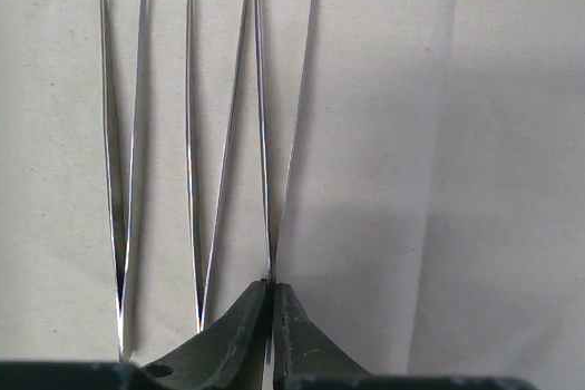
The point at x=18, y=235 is 0.000 meters above the table.
